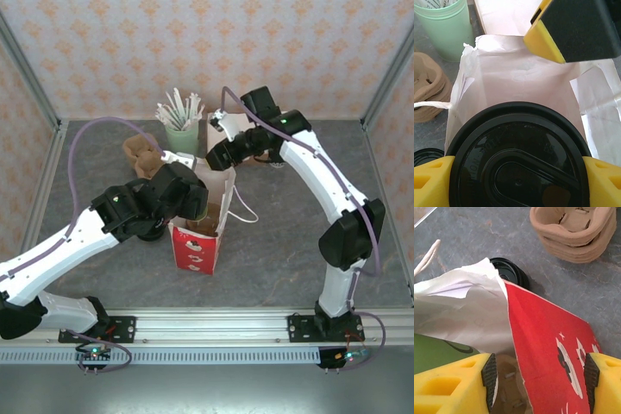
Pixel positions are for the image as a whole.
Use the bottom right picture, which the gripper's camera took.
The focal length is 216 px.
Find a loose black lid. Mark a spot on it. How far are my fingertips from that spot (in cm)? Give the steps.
Where the fingertips would meet: pixel (540, 362), depth ≈ 9.3 cm
Loose black lid: pixel (507, 270), depth ≈ 37.3 cm
Ahead = object depth − fingertip depth = 37.3 − 9.3 = 28.0 cm
Right of the fingertips ≈ -5.6 cm
Down from the fingertips ≈ -5.5 cm
Distance = √(ahead² + right² + down²) = √(28.0² + (-5.6)² + (-5.5)²) = 29.1 cm
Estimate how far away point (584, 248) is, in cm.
29.0
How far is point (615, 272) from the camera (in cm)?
34.9
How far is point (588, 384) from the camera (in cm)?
8.8
